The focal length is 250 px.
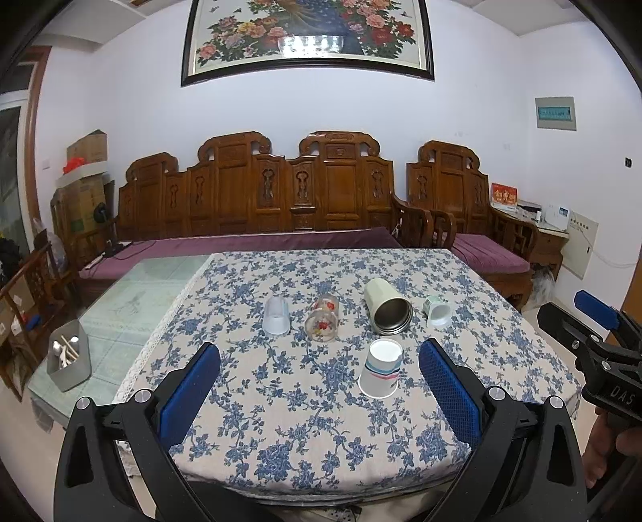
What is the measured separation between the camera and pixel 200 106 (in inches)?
50.47

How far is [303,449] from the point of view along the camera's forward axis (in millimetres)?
284

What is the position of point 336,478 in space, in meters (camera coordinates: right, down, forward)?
(0.022, 0.271, 0.242)

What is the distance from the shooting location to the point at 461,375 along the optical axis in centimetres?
7.8

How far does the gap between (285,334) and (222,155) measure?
1.416 metres

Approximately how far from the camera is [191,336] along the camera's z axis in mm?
495

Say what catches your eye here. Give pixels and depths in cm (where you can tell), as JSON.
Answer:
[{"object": "clear plastic cup", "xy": [276, 317]}, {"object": "striped paper cup", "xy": [380, 373], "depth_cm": 34.4}, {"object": "grey utensil holder", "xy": [69, 366]}, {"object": "small green-and-white cup", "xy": [438, 311], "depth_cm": 51.5}, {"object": "flowered glass", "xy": [323, 323]}, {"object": "table", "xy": [305, 438], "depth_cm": 30.2}]

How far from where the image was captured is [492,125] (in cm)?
133.5

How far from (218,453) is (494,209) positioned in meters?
1.991

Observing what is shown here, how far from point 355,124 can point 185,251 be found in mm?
1323

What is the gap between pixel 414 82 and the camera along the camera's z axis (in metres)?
1.250

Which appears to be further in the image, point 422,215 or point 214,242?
point 214,242

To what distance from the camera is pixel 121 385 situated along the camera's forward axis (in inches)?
13.12

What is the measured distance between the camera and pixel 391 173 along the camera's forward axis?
148.7 centimetres

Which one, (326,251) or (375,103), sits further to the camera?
(375,103)

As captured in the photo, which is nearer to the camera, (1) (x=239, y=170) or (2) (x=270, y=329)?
(2) (x=270, y=329)

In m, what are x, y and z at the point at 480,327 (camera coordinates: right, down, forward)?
(0.397, 0.135, 0.507)

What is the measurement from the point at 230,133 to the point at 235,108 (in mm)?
187
